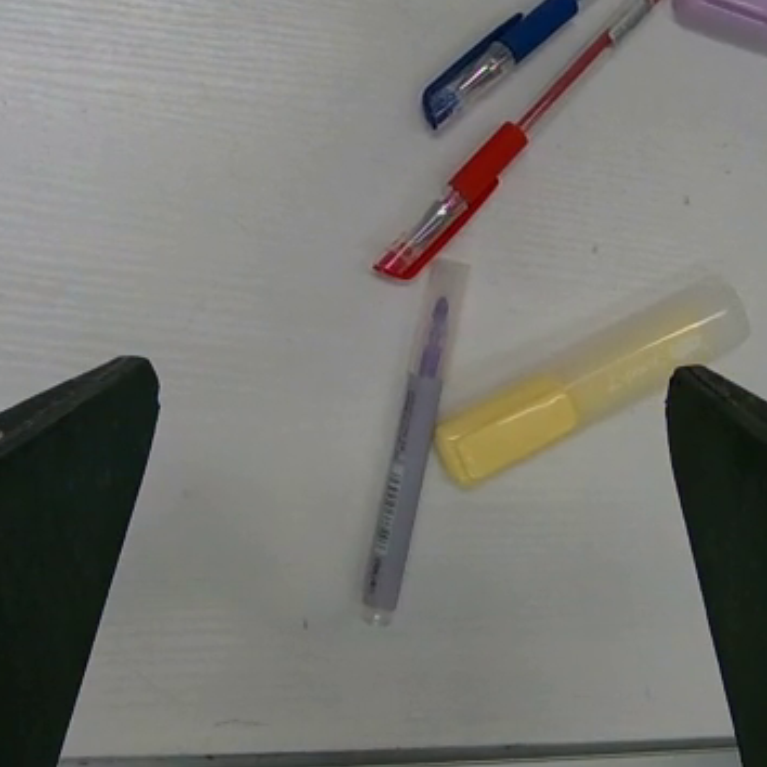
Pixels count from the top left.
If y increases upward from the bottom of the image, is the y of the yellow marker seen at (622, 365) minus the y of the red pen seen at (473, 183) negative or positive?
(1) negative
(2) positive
(1)
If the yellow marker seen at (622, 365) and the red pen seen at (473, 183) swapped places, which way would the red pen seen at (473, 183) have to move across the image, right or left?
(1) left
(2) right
(2)
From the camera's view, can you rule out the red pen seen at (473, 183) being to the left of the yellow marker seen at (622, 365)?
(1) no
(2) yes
(1)
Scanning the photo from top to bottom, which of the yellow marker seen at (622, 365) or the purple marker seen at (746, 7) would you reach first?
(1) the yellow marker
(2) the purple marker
(2)
